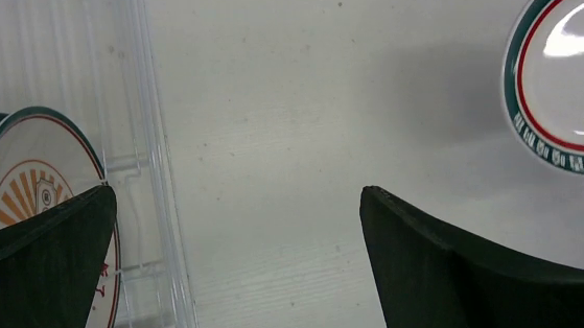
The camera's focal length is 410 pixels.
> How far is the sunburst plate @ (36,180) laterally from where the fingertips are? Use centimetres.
My estimate is 15cm to the left.
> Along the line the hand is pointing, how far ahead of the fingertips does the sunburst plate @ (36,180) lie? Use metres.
About 0.09m along the axis.
